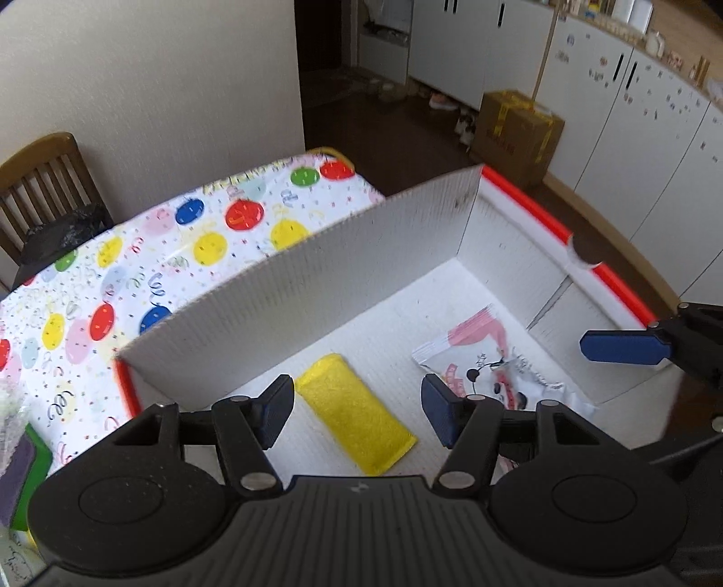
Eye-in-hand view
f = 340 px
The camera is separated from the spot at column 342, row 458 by 0.221m.
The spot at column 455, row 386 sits 0.214m from the camera.
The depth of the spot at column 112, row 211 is 0.891m.
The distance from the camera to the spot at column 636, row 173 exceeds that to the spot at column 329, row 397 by 0.864m.
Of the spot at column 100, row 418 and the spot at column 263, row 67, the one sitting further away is the spot at column 263, row 67.
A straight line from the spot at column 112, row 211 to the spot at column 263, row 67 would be 0.690m long.
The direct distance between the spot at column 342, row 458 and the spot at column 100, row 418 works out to 0.218m.
